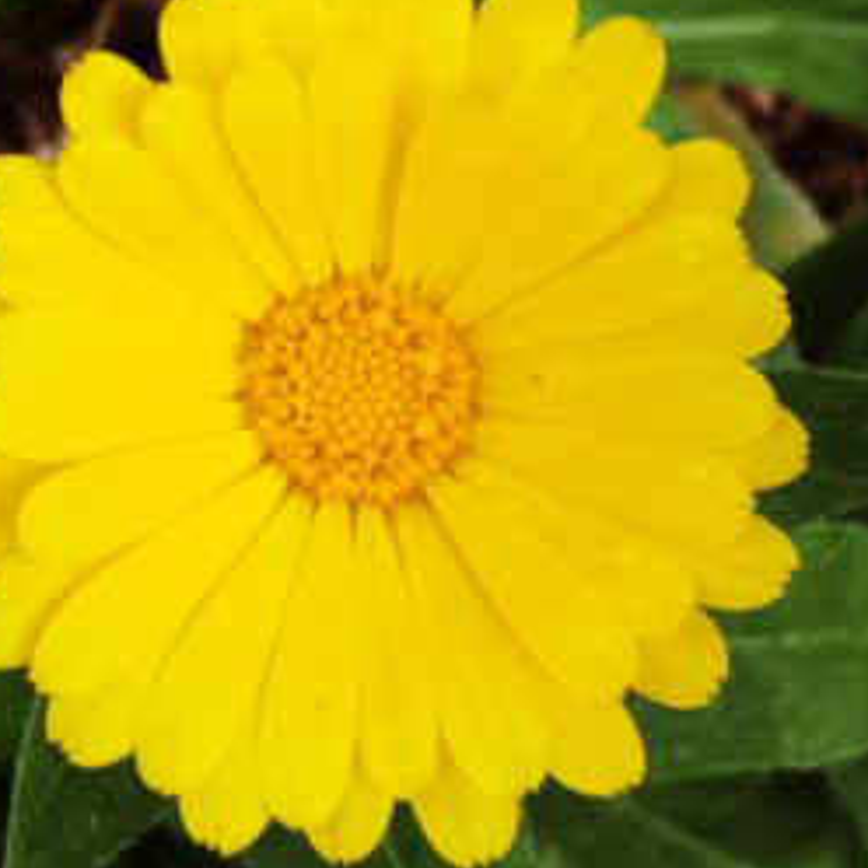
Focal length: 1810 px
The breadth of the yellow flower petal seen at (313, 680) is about 6 mm.
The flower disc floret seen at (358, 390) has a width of 17 mm.
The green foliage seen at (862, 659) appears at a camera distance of 147 mm.
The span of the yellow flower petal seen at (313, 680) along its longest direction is 22 mm.
